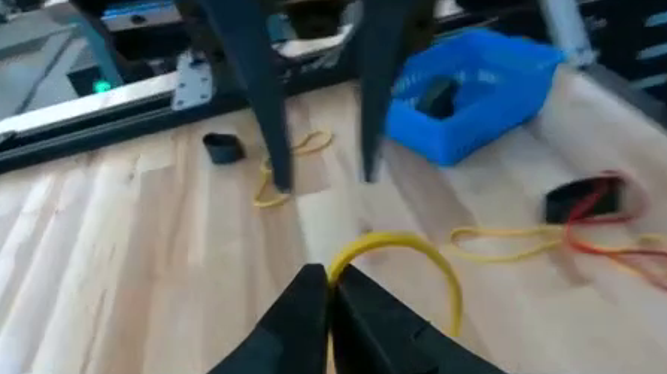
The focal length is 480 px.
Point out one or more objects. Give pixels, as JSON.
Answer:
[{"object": "yellow rubber band", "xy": [405, 251]}]

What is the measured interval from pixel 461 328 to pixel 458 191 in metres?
0.14

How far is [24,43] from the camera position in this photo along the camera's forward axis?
4.30 meters

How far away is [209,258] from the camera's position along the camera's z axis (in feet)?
1.32

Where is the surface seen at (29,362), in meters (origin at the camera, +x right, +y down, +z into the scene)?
(-0.233, 0.135, 0.343)

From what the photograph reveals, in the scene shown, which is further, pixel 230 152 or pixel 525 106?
pixel 230 152

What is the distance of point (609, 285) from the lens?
0.32 metres

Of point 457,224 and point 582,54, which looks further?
point 582,54

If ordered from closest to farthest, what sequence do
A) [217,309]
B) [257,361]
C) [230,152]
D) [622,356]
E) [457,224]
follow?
1. [257,361]
2. [622,356]
3. [217,309]
4. [457,224]
5. [230,152]

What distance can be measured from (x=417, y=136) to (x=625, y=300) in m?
0.20

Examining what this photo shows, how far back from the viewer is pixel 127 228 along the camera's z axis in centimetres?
45.4

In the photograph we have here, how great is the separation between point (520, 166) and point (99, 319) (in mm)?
371

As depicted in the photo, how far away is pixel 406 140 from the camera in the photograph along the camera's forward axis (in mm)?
465

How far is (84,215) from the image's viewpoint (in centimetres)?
48.5

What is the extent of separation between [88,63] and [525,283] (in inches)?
81.37

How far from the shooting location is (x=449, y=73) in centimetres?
52.2

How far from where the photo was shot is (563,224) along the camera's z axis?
365 mm

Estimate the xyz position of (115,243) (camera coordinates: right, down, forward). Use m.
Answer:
(-0.207, 0.054, 0.438)
